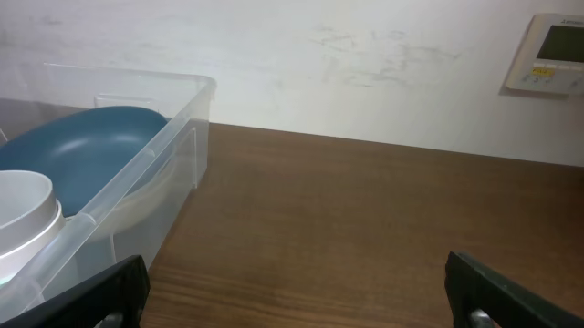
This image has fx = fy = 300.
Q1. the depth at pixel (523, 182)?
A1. About 521 millimeters

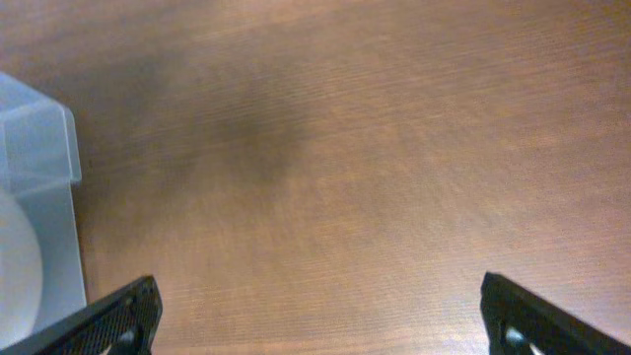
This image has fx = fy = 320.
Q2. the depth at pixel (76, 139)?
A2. About 267 millimeters

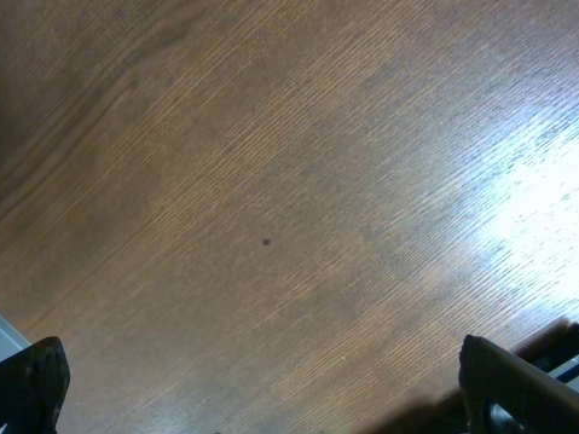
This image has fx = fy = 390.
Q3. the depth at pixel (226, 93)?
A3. About 253 millimeters

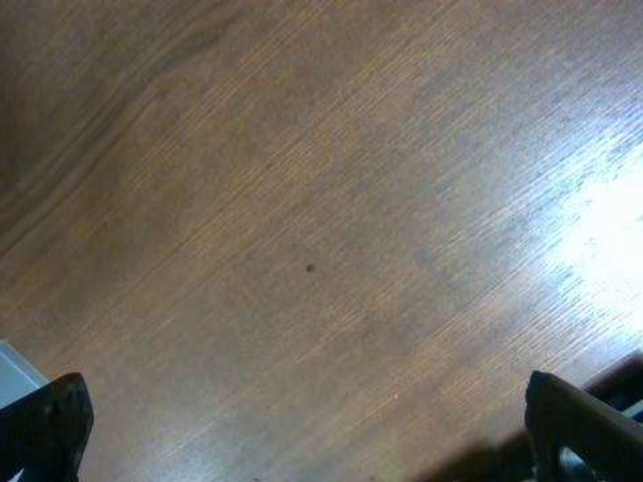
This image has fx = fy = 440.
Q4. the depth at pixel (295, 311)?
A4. About 282 millimeters

